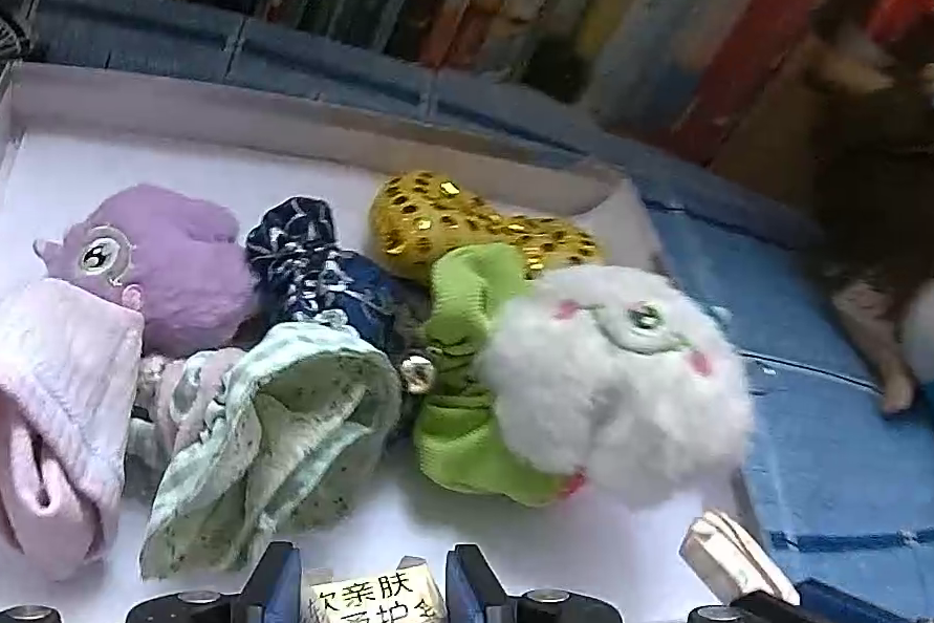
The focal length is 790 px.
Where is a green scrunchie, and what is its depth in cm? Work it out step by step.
Location: (469, 383)
Edge pixels: (448, 250), (502, 497)
Apparent size = √((502 − 448)² + (497 − 250)²) = 253 px
Actual size ≈ 8.4 cm
Distance = focal length × actual size ÷ apparent size = 790 × 8.4 ÷ 253 = 26.2 cm
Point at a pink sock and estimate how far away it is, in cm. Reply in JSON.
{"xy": [44, 414], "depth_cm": 17.9}
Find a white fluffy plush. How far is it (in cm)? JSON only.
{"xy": [615, 383], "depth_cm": 23.4}
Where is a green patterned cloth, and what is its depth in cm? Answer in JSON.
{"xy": [275, 446], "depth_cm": 19.5}
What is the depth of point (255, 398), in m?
0.189
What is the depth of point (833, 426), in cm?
38.3
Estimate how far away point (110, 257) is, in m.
0.237
